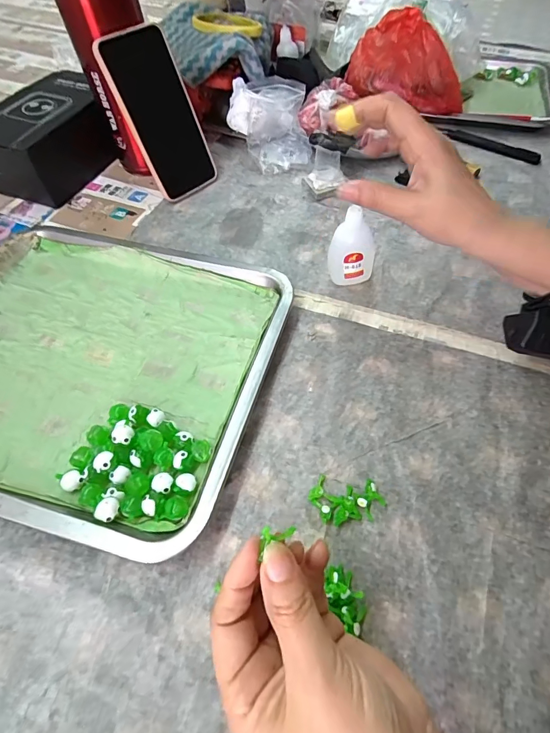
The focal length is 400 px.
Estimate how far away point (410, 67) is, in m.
0.530
